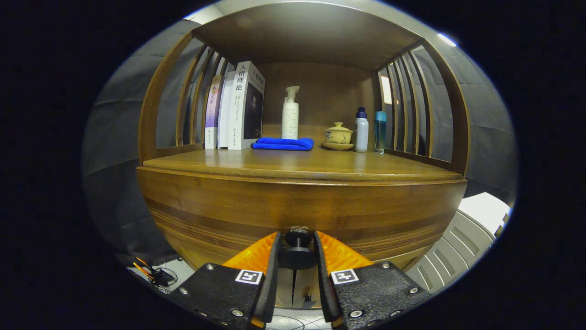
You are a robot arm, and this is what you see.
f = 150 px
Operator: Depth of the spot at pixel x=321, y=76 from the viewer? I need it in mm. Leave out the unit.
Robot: 418
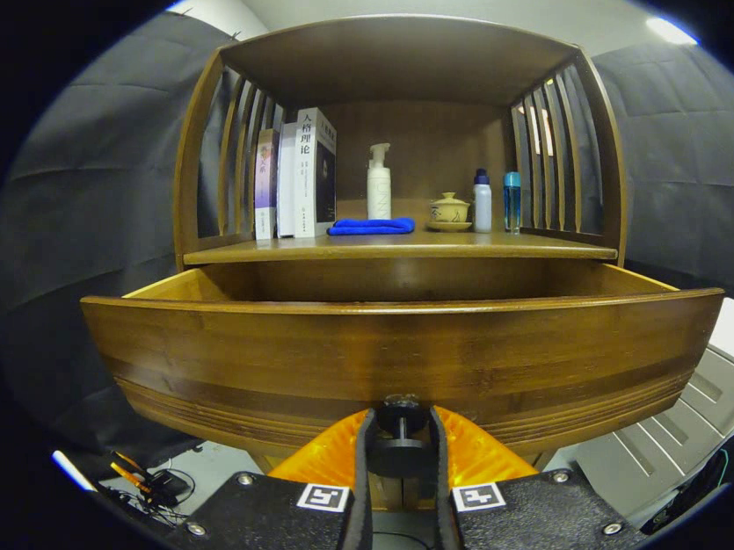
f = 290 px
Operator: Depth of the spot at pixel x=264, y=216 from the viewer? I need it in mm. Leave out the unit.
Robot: 485
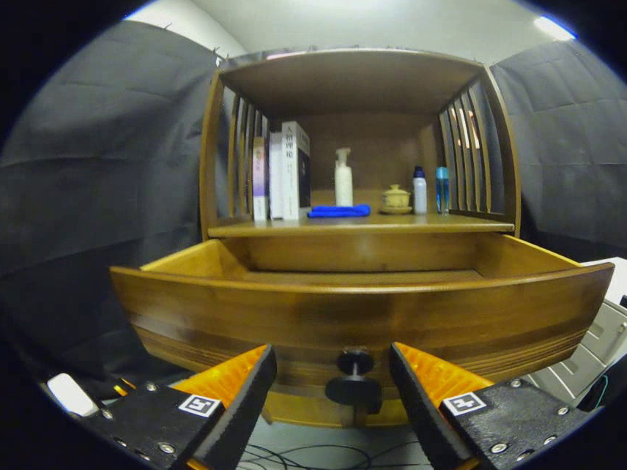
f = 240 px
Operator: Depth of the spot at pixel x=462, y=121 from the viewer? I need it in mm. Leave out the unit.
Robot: 454
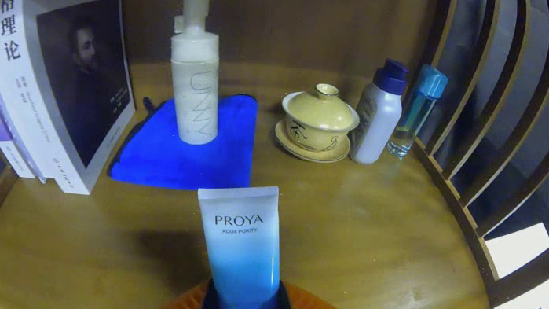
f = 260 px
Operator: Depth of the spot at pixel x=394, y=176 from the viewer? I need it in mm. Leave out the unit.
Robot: 294
